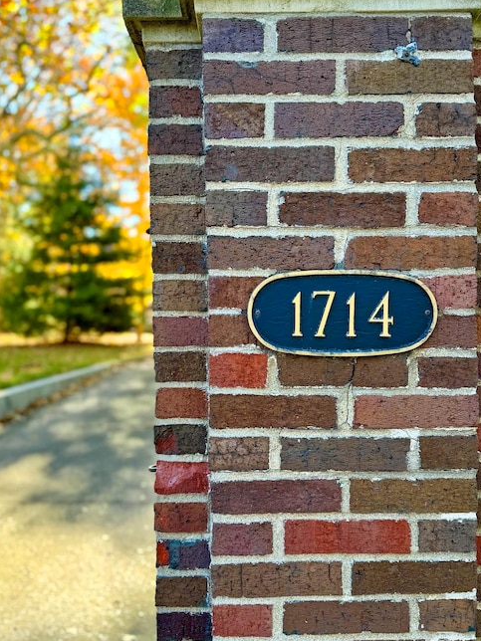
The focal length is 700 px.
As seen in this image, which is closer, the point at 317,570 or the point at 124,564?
the point at 317,570

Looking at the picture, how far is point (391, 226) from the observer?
5.70ft

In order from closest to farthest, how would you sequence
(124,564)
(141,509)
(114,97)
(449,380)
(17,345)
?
(449,380) < (124,564) < (141,509) < (114,97) < (17,345)

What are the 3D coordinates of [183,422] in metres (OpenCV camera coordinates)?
(-0.16, 0.28, 1.95)

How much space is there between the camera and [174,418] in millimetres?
1950

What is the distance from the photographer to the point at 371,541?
5.76 feet

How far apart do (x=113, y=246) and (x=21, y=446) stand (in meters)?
12.1

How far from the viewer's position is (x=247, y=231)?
1750 mm

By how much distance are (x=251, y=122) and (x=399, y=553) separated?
1.15 m

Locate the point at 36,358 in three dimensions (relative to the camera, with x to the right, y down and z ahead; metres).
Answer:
(-4.01, 0.76, 13.95)

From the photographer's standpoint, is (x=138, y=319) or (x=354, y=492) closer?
(x=354, y=492)

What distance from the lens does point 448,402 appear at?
5.68 ft

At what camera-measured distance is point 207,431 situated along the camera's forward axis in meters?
1.91

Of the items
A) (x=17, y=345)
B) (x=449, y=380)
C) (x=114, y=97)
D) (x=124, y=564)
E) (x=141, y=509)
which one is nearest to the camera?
(x=449, y=380)

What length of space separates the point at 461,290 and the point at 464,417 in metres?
0.32

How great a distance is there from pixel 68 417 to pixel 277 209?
24.1ft

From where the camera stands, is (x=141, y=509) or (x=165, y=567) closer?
(x=165, y=567)

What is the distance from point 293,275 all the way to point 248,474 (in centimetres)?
51

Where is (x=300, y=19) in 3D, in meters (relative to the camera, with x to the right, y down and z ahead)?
(0.15, -0.75, 1.76)

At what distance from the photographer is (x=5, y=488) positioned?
5.72 metres

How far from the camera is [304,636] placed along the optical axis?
1.77m

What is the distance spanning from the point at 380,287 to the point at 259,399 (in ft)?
1.35

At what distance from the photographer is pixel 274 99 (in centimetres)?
176
